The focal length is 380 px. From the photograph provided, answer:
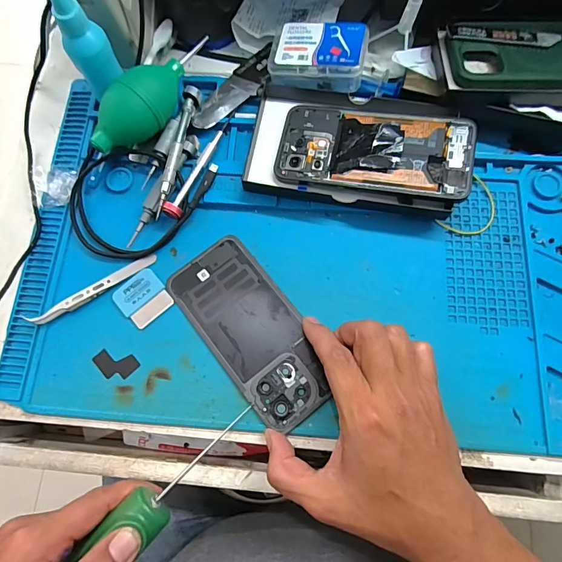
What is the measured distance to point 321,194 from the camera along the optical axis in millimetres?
329

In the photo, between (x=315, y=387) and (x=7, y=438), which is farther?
(x=7, y=438)

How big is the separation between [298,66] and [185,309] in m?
0.23

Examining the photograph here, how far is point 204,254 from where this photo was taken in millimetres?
331

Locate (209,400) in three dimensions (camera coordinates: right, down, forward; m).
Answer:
(-0.056, 0.094, 0.300)

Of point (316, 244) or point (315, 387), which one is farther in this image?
point (316, 244)

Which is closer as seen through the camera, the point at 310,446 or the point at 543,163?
the point at 310,446

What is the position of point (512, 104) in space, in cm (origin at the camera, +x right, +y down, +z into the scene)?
(19.8, -15.1, 32.6)

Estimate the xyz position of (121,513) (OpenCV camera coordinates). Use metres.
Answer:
(-0.110, 0.160, 0.262)

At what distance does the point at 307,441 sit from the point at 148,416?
0.414 ft

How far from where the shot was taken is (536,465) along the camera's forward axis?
0.930ft

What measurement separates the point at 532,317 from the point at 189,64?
395 millimetres

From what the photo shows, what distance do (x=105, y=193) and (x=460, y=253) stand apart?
1.050 feet

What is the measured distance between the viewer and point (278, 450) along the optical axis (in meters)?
0.26

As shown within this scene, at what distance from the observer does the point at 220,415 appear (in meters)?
0.30

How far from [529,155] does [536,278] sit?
120 mm

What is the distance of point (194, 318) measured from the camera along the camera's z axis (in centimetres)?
31.6

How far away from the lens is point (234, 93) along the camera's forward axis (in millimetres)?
364

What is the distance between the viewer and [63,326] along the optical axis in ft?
1.04

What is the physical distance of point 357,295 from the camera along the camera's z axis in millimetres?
319

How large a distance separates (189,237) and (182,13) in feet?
0.72
